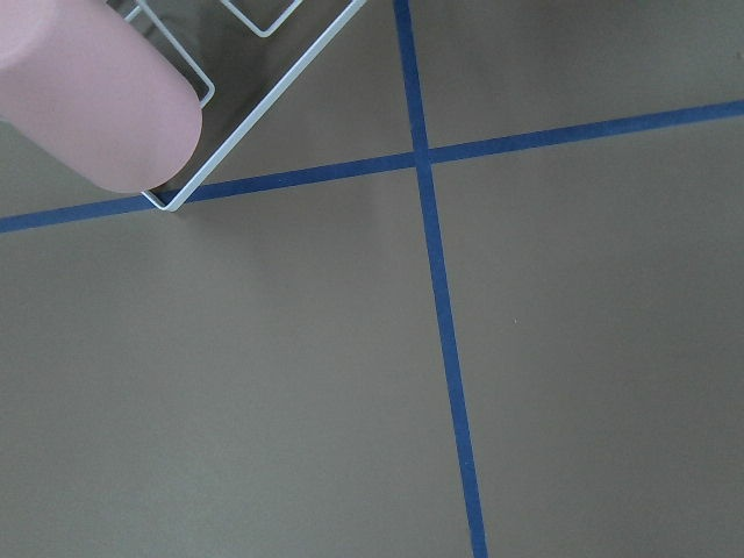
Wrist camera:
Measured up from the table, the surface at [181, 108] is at 3 inches.
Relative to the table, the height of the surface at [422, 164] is 0 inches.
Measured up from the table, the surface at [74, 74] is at 6 inches.
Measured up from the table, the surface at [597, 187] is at 0 inches.
